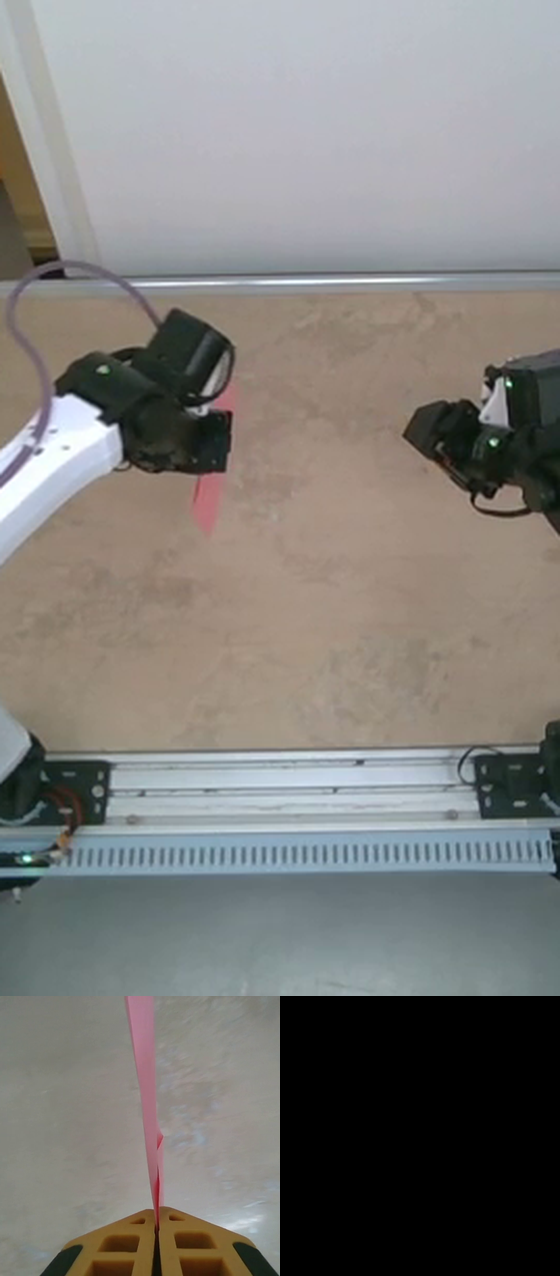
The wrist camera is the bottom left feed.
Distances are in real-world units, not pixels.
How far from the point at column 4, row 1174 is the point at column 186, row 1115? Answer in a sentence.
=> The real-world distance between the point at column 186, row 1115 and the point at column 4, row 1174 is approximately 8.4in.
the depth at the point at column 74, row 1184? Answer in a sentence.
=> The camera's distance to the point at column 74, row 1184 comes out to 10.3in.
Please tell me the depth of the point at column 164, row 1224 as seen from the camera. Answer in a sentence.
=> The point at column 164, row 1224 lies at roughly 2.9in from the camera.
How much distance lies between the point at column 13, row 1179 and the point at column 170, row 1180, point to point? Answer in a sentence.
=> Taking depth into account, the point at column 13, row 1179 and the point at column 170, row 1180 are 7.0in apart.
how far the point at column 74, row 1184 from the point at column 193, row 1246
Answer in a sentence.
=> The Euclidean distance from the point at column 74, row 1184 to the point at column 193, row 1246 measures 8.3in.
